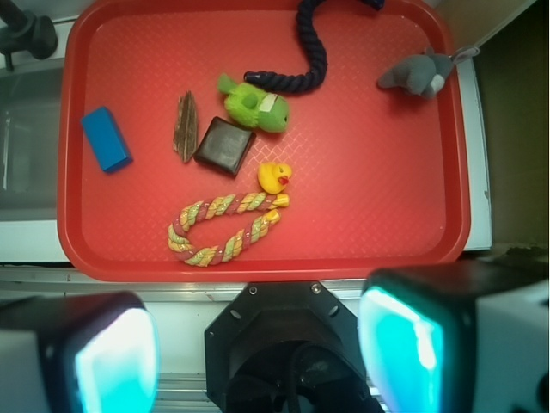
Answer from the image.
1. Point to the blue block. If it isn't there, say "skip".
107,139
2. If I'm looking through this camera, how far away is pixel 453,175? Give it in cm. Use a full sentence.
As far as I can tell, pixel 453,175 is 27.6 centimetres from the camera.
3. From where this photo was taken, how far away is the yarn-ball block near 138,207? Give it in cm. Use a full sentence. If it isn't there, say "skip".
skip
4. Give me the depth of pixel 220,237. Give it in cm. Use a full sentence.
The z-distance from the camera to pixel 220,237 is 27.4 centimetres.
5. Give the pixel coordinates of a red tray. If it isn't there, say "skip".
369,189
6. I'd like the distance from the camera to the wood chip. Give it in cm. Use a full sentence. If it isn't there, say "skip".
The wood chip sits 27.8 centimetres from the camera.
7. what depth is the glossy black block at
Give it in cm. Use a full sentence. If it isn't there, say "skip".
The glossy black block sits 26.4 centimetres from the camera.
